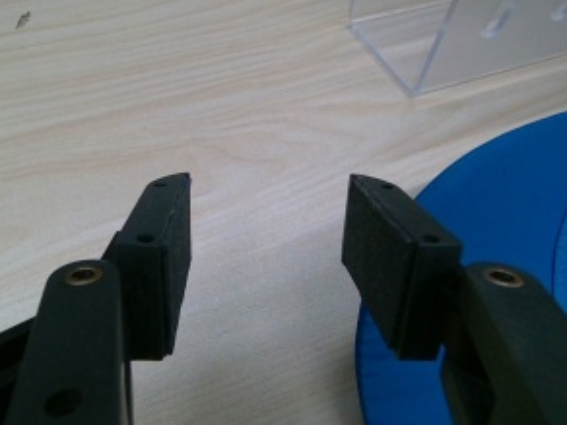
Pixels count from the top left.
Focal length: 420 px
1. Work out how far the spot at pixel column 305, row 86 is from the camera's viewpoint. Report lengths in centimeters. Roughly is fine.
21 cm
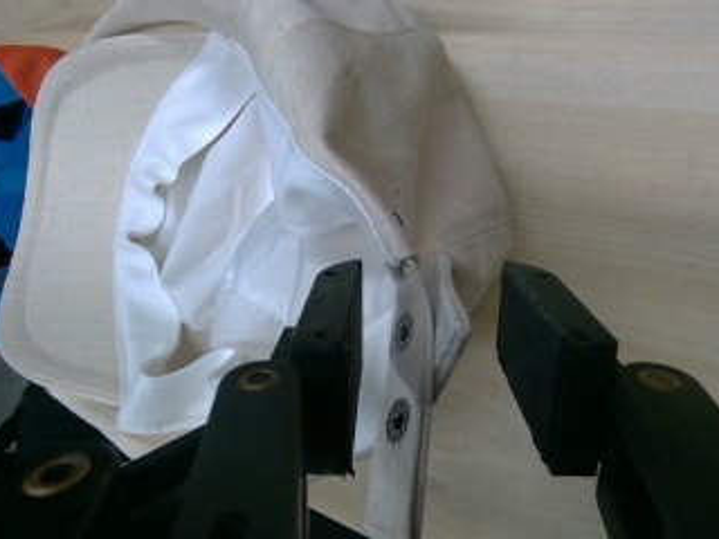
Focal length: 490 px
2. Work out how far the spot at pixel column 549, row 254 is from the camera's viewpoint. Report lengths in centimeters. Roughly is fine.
18 cm
